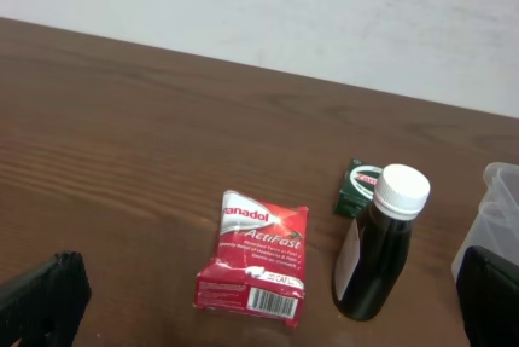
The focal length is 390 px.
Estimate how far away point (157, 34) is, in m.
0.618
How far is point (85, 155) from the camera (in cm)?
38.0
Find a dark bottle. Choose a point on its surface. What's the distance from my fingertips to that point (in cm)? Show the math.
Where the fingertips would meet: at (260, 269), depth ~ 9.5 cm
Dark bottle: at (374, 249), depth ~ 24.0 cm
Ahead = object depth - fingertip depth = 24.0 - 9.5 = 14.5 cm
Right of the fingertips ~ 6.9 cm
Down from the fingertips ~ 3.9 cm
Distance = sqrt(ahead**2 + right**2 + down**2) = sqrt(14.5**2 + 6.9**2 + 3.9**2) = 16.5 cm
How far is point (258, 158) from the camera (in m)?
0.418
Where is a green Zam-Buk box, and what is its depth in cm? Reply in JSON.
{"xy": [355, 195], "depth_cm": 35.2}
